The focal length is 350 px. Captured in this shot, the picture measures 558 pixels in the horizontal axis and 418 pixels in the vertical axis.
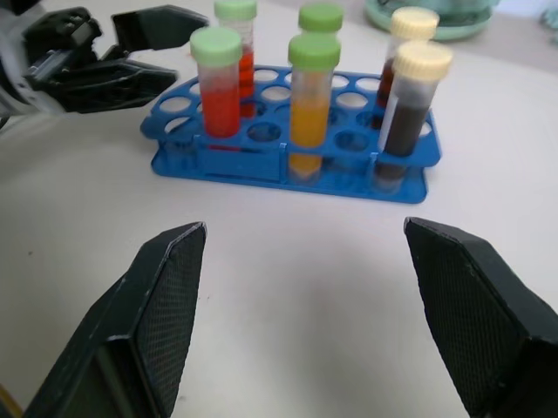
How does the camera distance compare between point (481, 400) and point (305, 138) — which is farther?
point (305, 138)

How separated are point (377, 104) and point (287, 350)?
0.22 meters

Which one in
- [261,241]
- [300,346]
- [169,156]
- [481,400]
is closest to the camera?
[481,400]

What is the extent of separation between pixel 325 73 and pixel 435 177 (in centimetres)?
14.9

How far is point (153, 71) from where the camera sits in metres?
0.21

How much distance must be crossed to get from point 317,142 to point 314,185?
40 millimetres

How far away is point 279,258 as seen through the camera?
0.25 meters

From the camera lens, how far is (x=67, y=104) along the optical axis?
8.78 inches

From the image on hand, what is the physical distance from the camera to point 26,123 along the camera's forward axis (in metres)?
0.36

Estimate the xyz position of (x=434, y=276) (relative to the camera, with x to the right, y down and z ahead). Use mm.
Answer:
(39, 17, 85)

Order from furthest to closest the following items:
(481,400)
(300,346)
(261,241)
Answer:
(261,241)
(300,346)
(481,400)

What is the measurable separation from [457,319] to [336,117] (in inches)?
9.63

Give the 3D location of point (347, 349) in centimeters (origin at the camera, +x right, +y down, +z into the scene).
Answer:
(4.2, 8.3, 20.3)

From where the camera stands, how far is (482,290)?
66 mm

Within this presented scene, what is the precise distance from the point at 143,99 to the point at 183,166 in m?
0.09

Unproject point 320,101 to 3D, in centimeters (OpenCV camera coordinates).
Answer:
(3.1, -7.4, 23.8)

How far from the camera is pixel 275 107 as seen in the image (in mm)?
300

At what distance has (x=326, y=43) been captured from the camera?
0.22 meters

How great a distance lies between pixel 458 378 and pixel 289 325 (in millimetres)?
147

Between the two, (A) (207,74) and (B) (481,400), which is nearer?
(B) (481,400)

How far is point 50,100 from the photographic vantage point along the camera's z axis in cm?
22.2

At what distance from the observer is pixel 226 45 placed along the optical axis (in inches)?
8.58
